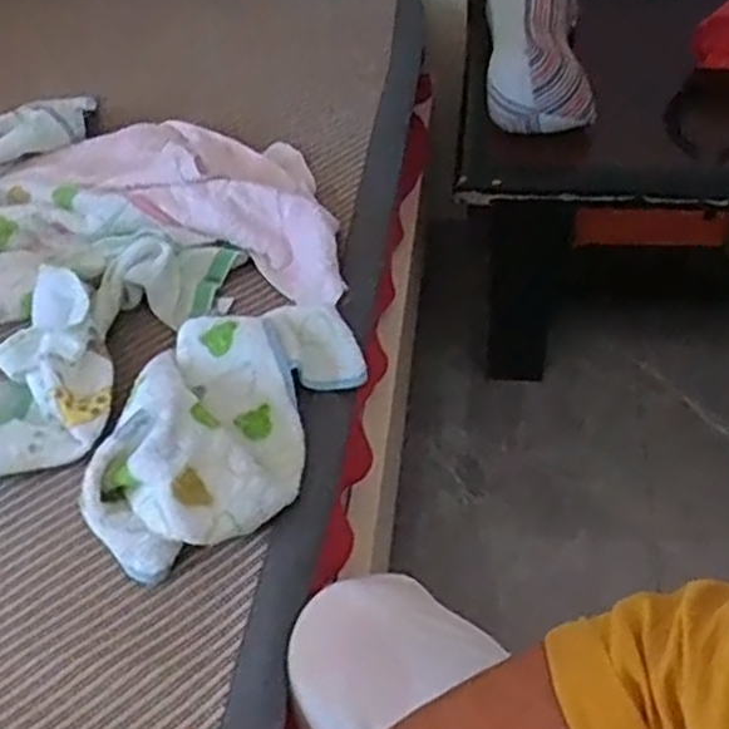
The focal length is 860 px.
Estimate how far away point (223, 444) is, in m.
0.599
